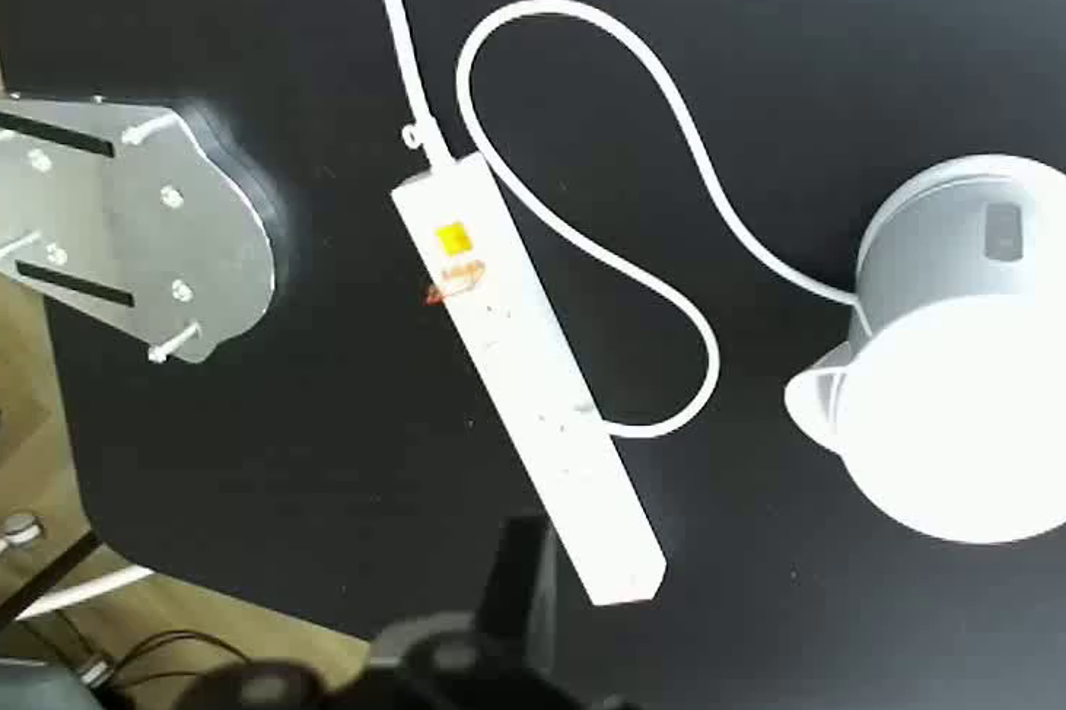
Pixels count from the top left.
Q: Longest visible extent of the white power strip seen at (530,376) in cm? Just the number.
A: 32.9
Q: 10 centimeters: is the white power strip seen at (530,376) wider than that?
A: No.
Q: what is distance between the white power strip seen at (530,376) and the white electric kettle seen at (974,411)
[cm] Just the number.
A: 32.0
